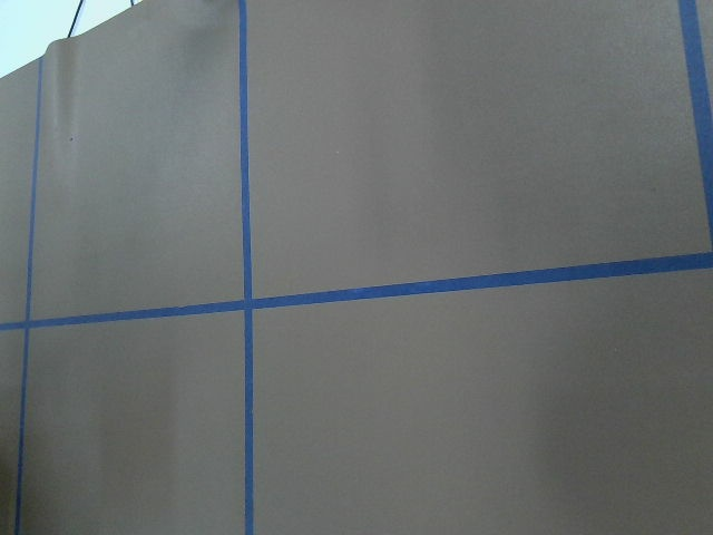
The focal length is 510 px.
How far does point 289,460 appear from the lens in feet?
1.54

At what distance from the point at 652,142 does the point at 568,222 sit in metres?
0.08

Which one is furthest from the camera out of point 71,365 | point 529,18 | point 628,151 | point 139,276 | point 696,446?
point 71,365

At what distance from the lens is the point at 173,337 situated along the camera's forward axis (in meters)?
0.56

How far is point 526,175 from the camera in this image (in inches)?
15.44

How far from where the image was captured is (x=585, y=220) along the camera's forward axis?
14.48 inches

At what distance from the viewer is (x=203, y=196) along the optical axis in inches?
22.16

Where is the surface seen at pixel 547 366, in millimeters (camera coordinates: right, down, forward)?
(137, 72, 370)

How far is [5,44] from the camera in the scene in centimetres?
103.9

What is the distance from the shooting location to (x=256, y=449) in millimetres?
490

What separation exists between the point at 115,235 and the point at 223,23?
0.926 ft

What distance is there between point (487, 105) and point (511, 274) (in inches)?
5.45

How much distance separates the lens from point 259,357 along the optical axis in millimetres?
501

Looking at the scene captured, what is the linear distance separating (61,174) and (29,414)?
325 mm

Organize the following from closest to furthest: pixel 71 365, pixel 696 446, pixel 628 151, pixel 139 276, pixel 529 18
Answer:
pixel 696 446 → pixel 628 151 → pixel 529 18 → pixel 139 276 → pixel 71 365

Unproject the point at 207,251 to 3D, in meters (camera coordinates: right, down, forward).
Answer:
(-0.160, -0.015, 0.550)

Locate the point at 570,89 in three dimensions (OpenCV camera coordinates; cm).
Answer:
(16.0, -13.1, 38.3)

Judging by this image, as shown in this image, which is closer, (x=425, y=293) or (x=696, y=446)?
(x=696, y=446)

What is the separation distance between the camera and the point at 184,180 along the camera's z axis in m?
0.58

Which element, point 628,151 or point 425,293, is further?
point 425,293

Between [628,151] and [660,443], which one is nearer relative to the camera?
[660,443]

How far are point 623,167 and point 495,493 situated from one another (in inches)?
9.91

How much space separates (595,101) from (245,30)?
1.222 ft
